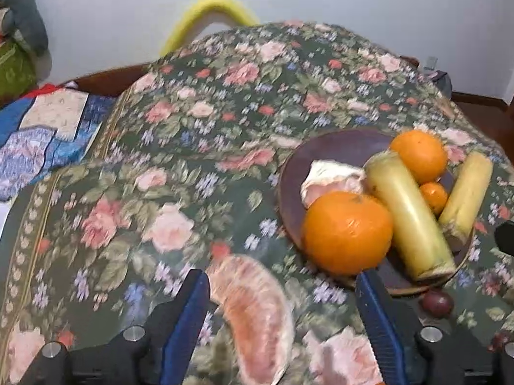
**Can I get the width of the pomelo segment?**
About 4.3 cm

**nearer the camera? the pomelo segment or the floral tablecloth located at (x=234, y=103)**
The pomelo segment

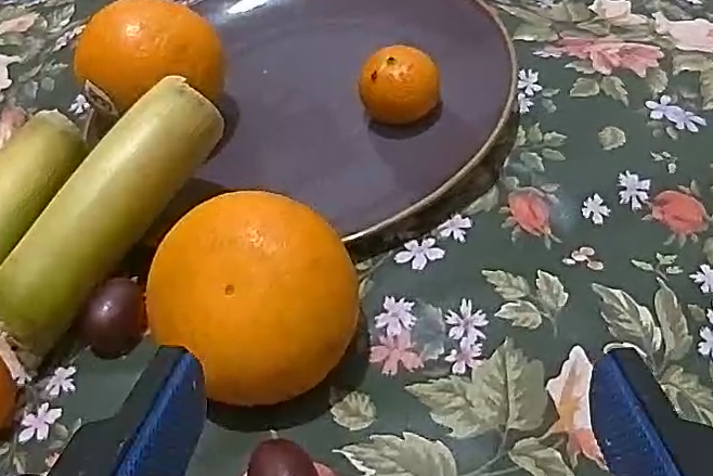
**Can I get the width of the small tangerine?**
About 3.3 cm

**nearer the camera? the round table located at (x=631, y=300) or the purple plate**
The round table

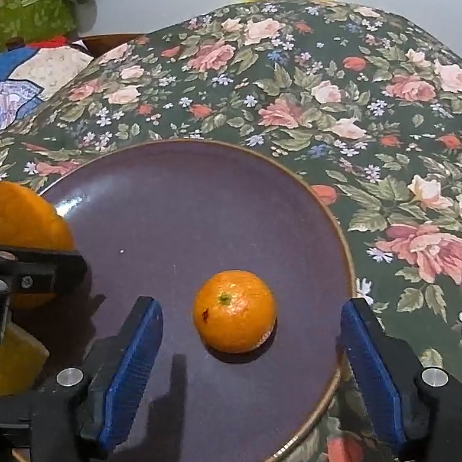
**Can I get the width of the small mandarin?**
About 3.3 cm

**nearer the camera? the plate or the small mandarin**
The small mandarin

